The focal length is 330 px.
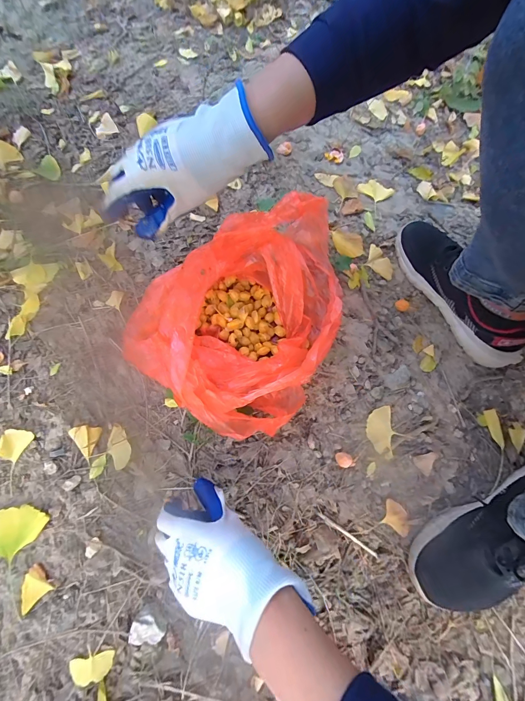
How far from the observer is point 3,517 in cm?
40.7

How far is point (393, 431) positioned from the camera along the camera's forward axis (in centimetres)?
48.2

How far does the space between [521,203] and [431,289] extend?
1.070ft

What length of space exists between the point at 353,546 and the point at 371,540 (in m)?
0.027

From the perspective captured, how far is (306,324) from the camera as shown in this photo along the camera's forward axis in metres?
0.472

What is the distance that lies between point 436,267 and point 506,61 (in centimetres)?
36.3

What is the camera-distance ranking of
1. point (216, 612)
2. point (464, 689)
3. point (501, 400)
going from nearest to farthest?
point (216, 612) < point (464, 689) < point (501, 400)

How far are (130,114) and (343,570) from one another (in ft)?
2.962

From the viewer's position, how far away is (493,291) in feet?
1.277

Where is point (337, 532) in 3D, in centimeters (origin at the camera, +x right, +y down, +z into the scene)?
(9.8, 23.6, 43.8)

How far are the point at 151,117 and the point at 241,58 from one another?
259 millimetres

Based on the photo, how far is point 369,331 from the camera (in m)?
0.525

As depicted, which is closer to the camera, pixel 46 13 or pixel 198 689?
pixel 198 689

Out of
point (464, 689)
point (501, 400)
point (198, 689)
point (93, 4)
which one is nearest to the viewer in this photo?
point (198, 689)

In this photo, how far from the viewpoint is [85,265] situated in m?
0.547

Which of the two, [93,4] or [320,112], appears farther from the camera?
[93,4]

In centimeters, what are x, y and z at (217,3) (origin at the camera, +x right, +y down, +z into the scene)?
(-11.0, -84.6, 75.4)

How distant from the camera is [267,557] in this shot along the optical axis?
0.986 feet

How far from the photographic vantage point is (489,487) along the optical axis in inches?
19.05

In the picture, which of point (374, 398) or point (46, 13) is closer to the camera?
point (374, 398)

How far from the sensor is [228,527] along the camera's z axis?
0.320 m

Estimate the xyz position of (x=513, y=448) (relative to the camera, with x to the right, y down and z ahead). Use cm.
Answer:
(37.3, 14.5, 49.7)

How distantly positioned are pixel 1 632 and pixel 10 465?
18.1 centimetres
